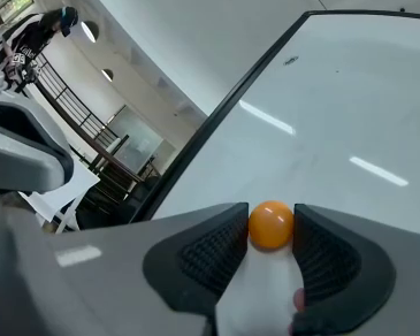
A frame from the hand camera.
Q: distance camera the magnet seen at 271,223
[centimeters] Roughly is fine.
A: The depth is 11 centimeters.
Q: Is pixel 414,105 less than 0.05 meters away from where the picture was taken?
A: no
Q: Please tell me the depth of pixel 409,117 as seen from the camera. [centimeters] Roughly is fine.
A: The depth is 7 centimeters.
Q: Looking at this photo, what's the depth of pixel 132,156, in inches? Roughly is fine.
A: 255 inches.
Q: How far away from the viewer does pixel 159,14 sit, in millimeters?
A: 2147 millimeters, roughly.
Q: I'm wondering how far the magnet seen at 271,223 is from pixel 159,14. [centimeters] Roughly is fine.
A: Estimated: 324 centimeters.
